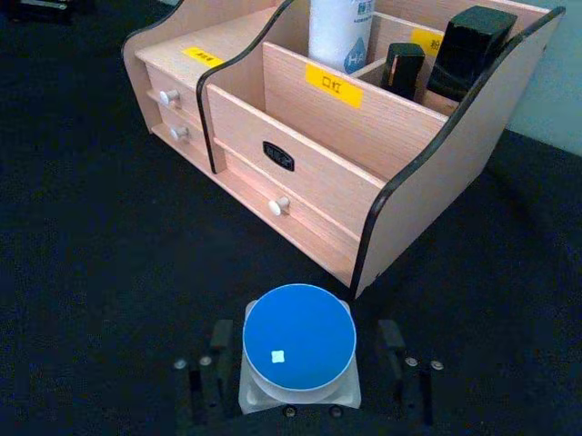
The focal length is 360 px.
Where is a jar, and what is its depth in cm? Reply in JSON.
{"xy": [300, 338], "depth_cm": 16.4}
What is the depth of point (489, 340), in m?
0.221
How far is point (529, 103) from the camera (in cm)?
35.7
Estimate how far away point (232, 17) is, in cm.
37.0
